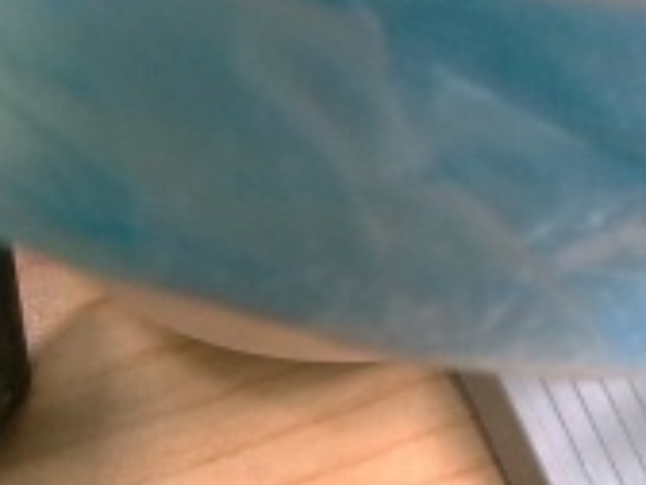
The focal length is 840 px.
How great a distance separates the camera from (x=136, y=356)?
0.102 metres

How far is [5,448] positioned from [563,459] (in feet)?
0.206

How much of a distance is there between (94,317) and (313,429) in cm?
3.0

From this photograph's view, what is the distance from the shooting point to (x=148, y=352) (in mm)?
102

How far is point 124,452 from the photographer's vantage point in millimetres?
97

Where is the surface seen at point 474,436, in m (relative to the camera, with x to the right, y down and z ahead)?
(0.018, 0.023, 0.102)

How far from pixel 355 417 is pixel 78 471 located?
3.2 cm

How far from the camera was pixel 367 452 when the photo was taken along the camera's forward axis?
0.327 ft

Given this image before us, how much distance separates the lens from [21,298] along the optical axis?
0.097 m

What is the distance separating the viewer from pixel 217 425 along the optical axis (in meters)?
0.099

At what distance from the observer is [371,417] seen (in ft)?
0.333

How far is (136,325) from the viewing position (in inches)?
4.06

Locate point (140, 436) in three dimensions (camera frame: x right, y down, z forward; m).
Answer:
(-0.021, 0.022, 0.098)

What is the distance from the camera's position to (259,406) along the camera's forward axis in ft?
0.330

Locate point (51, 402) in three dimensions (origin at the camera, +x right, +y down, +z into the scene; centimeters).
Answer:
(-3.1, 1.8, 9.8)
